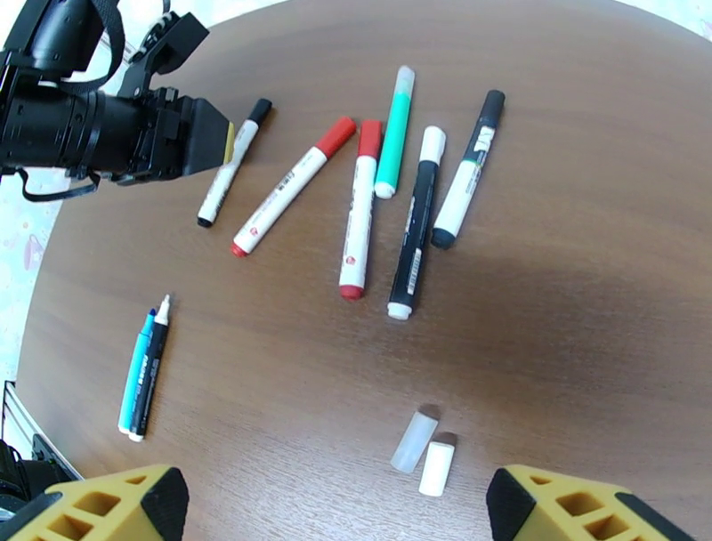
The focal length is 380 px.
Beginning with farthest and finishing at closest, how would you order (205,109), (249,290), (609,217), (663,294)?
1. (249,290)
2. (205,109)
3. (609,217)
4. (663,294)

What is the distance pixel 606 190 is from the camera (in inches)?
8.26

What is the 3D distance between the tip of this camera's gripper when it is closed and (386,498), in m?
0.148

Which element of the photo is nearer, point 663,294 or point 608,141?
point 663,294

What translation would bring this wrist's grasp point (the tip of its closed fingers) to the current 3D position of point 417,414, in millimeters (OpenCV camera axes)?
(40, 20, 126)

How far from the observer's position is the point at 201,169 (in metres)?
0.245

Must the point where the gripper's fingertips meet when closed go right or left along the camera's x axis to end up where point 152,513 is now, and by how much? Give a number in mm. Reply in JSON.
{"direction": "left", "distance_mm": 48}

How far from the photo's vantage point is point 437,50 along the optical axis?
292mm

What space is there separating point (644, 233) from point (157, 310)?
413mm

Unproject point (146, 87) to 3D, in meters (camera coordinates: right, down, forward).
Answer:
(-0.141, -0.149, 0.203)

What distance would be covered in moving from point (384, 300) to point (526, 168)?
142mm

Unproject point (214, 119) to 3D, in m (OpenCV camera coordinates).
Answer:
(-0.099, -0.133, 0.243)

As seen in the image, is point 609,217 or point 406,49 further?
point 406,49

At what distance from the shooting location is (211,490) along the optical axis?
256mm

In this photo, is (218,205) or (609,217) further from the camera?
(218,205)

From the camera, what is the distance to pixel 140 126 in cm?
20.5

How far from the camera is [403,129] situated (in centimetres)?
26.8

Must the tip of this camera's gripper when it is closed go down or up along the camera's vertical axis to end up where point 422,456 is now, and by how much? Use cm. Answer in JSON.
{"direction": "down", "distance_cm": 4.8}

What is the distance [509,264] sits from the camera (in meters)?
0.225

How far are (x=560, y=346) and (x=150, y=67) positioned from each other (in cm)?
33.8

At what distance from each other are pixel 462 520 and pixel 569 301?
15.3cm

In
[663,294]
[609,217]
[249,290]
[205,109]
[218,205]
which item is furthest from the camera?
[218,205]

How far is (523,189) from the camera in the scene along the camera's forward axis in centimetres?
23.3

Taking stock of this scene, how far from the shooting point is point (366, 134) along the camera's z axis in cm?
27.2

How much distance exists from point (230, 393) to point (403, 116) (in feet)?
0.838

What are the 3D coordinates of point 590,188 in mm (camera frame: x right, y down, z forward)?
(174, -79, 215)

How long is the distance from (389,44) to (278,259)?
9.88 inches
